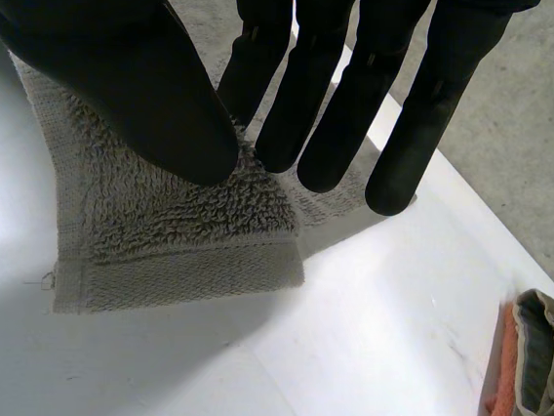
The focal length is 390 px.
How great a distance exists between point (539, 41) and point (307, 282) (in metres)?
0.520

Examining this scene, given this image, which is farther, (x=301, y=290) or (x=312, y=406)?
(x=301, y=290)

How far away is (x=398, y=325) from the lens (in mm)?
260

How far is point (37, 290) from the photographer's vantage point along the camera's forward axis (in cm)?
13.8

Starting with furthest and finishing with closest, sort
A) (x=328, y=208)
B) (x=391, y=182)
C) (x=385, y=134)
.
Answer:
(x=385, y=134), (x=328, y=208), (x=391, y=182)

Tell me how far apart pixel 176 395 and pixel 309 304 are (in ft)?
0.312

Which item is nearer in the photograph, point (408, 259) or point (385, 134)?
point (408, 259)

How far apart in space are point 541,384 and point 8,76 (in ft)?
1.178

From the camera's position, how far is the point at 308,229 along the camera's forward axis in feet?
0.859

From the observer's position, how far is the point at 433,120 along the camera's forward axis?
11.6 cm

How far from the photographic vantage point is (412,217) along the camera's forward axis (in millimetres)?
382

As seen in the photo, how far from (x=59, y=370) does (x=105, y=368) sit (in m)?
0.015

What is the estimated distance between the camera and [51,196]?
16.3cm

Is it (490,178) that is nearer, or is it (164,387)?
(164,387)

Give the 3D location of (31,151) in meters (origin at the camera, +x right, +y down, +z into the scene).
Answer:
(-0.110, -0.025, 0.170)

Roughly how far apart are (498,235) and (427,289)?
11.70 inches

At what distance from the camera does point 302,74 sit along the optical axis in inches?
5.16

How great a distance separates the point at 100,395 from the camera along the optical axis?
0.131 m

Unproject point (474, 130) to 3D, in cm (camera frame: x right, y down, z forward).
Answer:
(30.3, -11.9, 59.0)

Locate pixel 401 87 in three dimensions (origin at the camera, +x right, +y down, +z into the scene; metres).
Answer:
(0.205, -0.199, 0.632)

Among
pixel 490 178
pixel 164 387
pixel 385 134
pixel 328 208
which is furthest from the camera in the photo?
pixel 490 178

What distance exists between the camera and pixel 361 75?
127 mm

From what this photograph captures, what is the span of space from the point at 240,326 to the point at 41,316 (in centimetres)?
8.4
